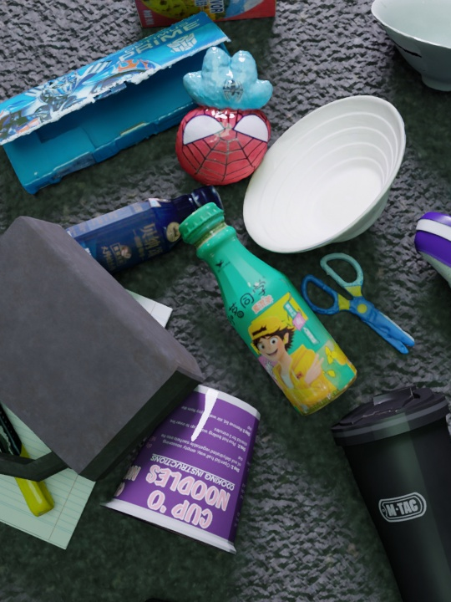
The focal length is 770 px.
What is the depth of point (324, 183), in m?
0.697
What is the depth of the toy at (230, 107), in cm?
73.8
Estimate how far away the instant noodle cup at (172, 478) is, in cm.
68.5
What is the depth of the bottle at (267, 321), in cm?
70.7
